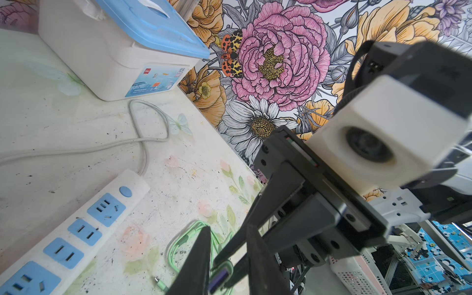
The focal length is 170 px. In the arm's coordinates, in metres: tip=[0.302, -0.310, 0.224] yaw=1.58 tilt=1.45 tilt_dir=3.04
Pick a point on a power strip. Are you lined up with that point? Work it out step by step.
Power strip: at (76, 229)
Where the gripper would land if lowered straight down: (231, 236)
Offset right in the image ≈ -0.063 m
Offset up in the image ≈ 0.056 m
Image right, in the arm's axes = (cos(yaw), sin(yaw)) = (cos(1.58), sin(1.58)) = (-0.009, 1.000)
Image up, in the arm's axes = (-sin(yaw), cos(yaw)) = (-1.000, -0.009)
Move = offset right * image right + offset up * image up = -0.063 * (-0.009, 1.000) + 0.056 * (-1.000, -0.009) = (-0.055, -0.064) m
New position = tip + move = (0.302, -0.310) + (-0.055, -0.064) = (0.247, -0.374) m
Distance to move = sqrt((-0.055)^2 + (-0.064)^2) = 0.084 m
Lined up (within 0.02 m)? 0.084 >= 0.02, so no
